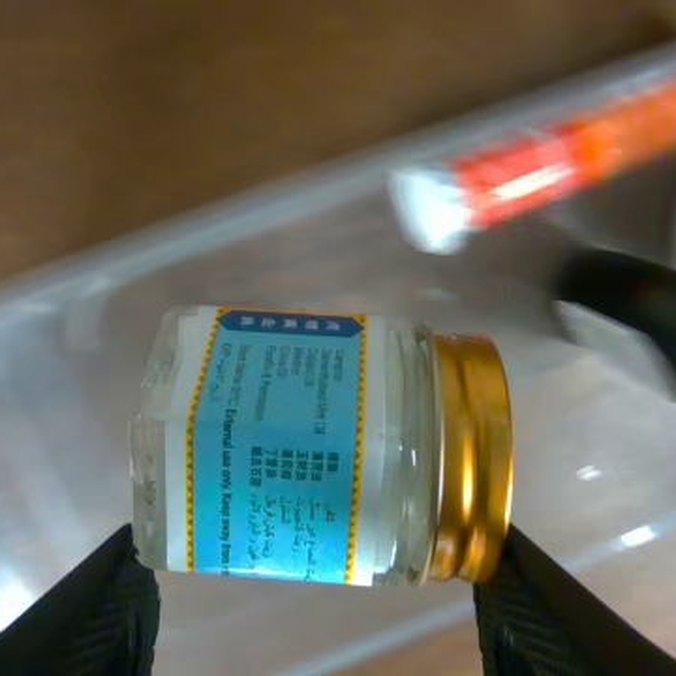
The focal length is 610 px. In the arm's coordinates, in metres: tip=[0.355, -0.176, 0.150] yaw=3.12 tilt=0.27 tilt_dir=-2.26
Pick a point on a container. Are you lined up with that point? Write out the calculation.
Container: at (153, 245)
Going straight down, the gripper lands at: (255, 328)
Offset right in the image ≈ -0.039 m
Offset up in the image ≈ 0.034 m
Image right, in the arm's axes = (cos(yaw), sin(yaw)) = (cos(3.12), sin(3.12)) = (-1.000, 0.022)
Image up, in the arm's axes = (-sin(yaw), cos(yaw)) = (-0.022, -1.000)
Move = offset right × image right + offset up × image up = -0.039 × (-1.000, 0.022) + 0.034 × (-0.022, -1.000) = (0.038, -0.035) m
Goal = tip + move = (0.355, -0.176) + (0.038, -0.035) = (0.393, -0.211) m
Distance to move = √(0.038² + (-0.035)²) = 0.052 m
Lined up (within 0.02 m)? 0.052 ≥ 0.02, so no
